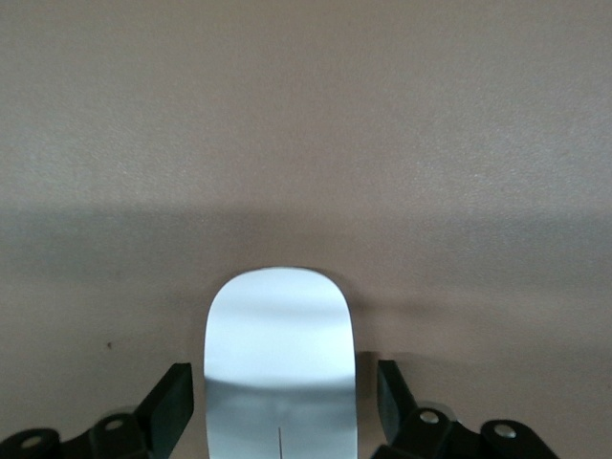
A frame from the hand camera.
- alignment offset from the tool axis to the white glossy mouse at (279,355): 0.0 inches left; 0.7 inches up.
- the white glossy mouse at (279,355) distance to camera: 5.5 inches.
